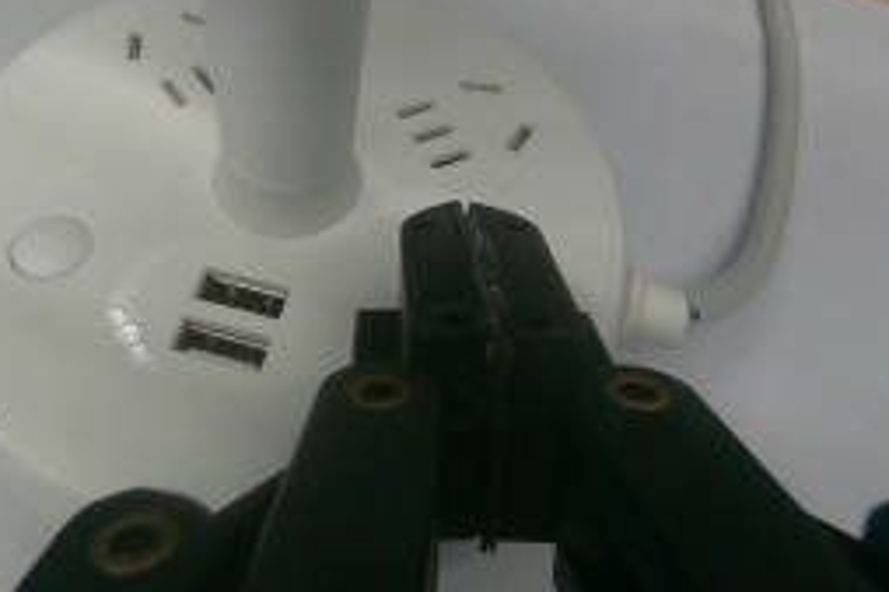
Which of these two is further from the camera: the stem near x=285, y=8, the round button near x=50, y=243?
The round button.
How wide should I open the fingers to get around the round button near x=50, y=243?
0.013 m.
How far is the stem near x=285, y=8 located from the round button near x=50, y=243?
0.056 m.
